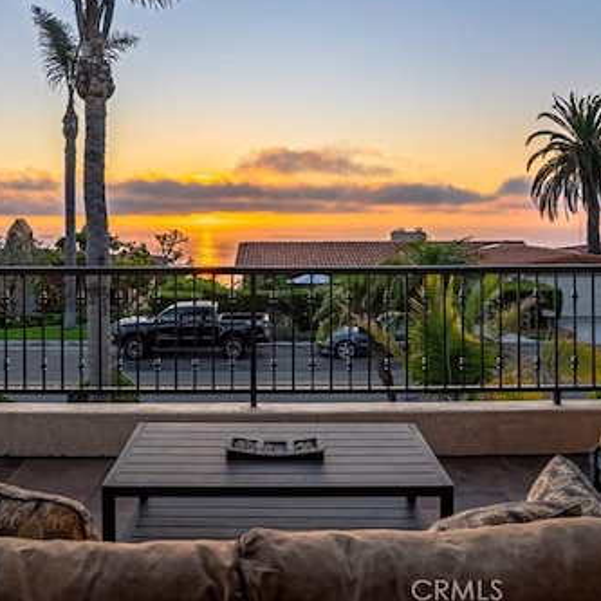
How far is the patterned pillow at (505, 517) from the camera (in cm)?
121.4
